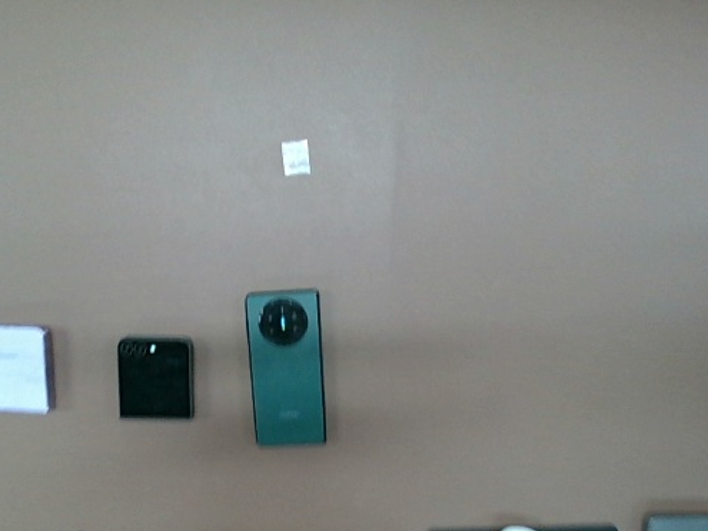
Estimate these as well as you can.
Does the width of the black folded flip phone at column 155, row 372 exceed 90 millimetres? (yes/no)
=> no
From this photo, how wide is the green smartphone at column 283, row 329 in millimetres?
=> 71 millimetres
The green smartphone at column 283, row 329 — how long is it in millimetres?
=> 156 millimetres
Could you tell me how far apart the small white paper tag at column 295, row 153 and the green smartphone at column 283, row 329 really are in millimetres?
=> 166 millimetres
